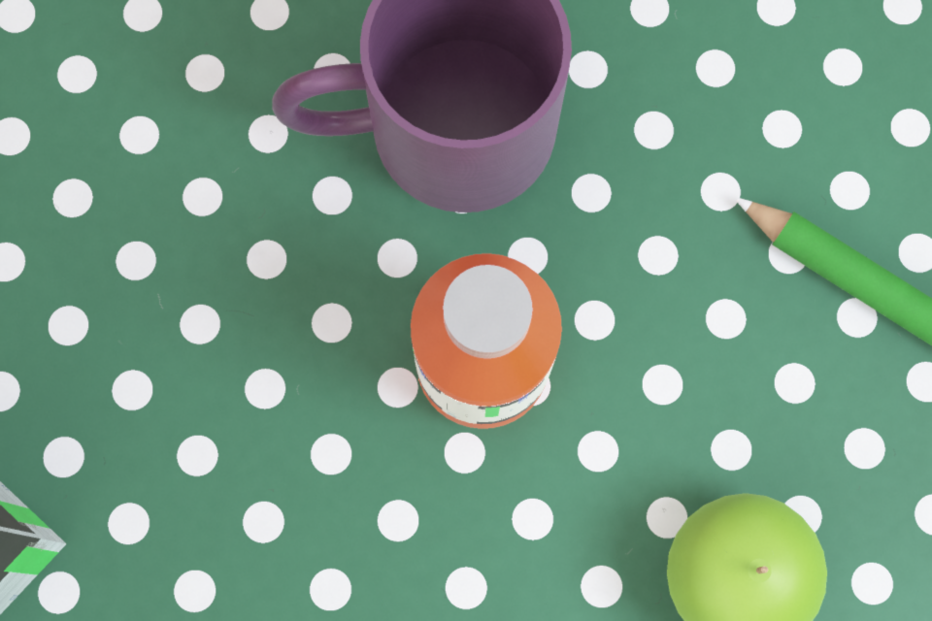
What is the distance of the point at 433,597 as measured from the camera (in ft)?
2.123

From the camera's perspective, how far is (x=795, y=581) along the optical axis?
0.597 m

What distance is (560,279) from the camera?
671 mm

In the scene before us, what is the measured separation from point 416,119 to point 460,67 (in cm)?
2.9

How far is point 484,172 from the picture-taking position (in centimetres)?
61.9

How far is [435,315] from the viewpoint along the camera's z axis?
22.50 inches

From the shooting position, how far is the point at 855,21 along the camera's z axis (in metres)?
0.693

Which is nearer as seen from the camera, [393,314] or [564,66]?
[564,66]

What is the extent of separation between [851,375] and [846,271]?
0.043m

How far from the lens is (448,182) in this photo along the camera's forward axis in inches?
24.93

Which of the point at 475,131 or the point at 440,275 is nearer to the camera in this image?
the point at 440,275

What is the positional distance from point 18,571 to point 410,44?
0.259 meters

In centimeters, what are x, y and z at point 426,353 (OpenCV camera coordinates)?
(-1.4, 1.5, 57.8)

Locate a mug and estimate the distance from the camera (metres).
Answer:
(449, 95), 0.682 metres

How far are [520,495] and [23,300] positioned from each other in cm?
21.8

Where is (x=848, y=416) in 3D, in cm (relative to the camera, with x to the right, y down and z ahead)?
(15.4, 4.3, 66.1)

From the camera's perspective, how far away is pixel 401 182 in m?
0.669
